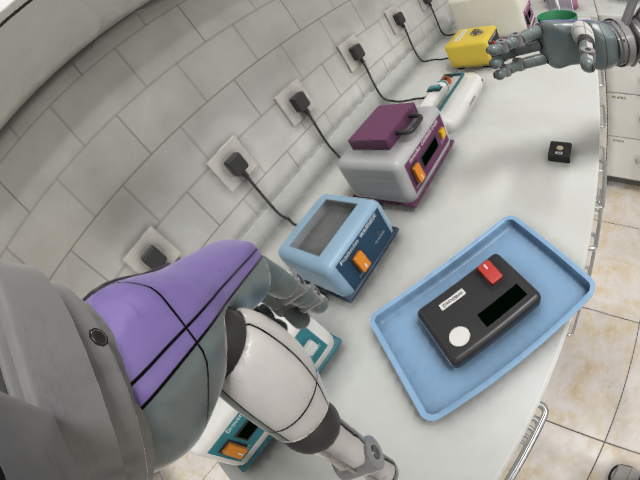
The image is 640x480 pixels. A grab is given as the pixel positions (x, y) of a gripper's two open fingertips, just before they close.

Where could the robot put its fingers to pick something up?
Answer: [[544, 152], [577, 156]]

